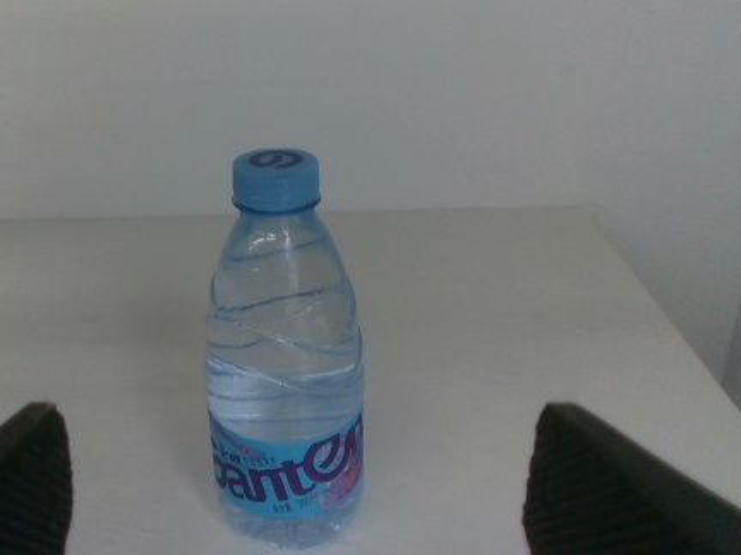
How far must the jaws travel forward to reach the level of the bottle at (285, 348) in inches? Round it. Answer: 6
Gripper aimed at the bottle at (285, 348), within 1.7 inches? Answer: No.
